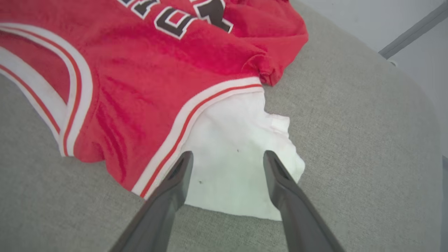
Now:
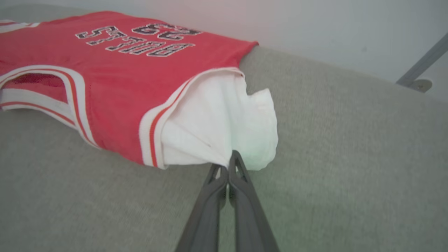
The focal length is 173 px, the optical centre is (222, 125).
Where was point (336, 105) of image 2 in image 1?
[353, 51]
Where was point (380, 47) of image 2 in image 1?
[391, 23]
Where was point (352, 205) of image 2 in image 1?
[352, 120]
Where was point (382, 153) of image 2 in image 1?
[377, 94]
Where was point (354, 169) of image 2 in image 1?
[357, 98]
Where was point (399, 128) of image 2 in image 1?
[392, 83]
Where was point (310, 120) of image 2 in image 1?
[332, 55]
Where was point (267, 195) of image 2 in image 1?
[294, 97]
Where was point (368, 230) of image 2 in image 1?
[359, 139]
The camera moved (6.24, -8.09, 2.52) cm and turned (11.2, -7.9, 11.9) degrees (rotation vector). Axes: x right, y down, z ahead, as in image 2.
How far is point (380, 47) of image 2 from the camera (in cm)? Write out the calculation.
Match in image 1: (391, 23)
Lens distortion: too large to triangulate
Depth by eye: about 33.9 cm
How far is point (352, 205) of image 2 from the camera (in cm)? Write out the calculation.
Match in image 1: (352, 120)
Lens distortion: small
Corrected for the turn = (352, 120) rotated by (-11.2, 7.9, -11.9) degrees = (393, 122)
Shift in y = 122 - 205 = -83 px
Pixels from centre = 122 - 125 = -3 px
Depth = (focal length * move down - pixels from centre * move ahead) / shift = (173 * (-8.09) - (-3) * 2.52) / (-83) = (-1399.57 - (-7.56)) / (-83) = -1392.01 / (-83) = 16.8 cm
